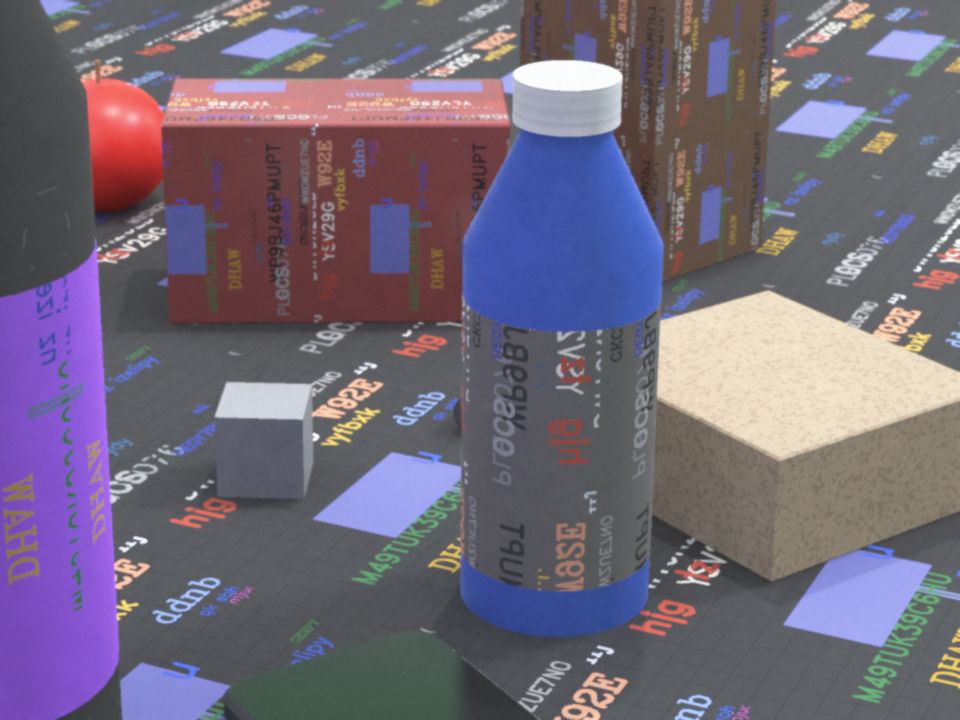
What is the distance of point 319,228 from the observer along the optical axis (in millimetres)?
890

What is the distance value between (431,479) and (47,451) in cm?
25.7

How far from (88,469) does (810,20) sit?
872mm

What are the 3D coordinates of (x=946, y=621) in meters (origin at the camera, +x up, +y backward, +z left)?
(-0.078, -0.692, -0.138)

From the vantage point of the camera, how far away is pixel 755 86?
0.954 metres

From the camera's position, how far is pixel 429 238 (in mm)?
893

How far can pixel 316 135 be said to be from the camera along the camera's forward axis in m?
0.875

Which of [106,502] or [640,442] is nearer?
[106,502]

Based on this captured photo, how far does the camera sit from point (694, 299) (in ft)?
3.062

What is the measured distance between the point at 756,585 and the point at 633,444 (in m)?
0.075

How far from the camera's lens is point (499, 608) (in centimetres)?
68.4

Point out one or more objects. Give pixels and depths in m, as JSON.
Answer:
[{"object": "box", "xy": [798, 435], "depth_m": 0.712}]

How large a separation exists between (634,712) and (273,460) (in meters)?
0.172

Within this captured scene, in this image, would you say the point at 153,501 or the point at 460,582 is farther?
the point at 153,501

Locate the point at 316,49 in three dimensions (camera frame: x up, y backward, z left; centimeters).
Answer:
(17.0, -127.6, 8.9)

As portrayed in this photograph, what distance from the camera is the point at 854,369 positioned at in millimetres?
760

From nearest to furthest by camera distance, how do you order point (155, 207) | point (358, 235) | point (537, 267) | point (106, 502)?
point (106, 502)
point (537, 267)
point (358, 235)
point (155, 207)

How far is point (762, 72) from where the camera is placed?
37.56 inches
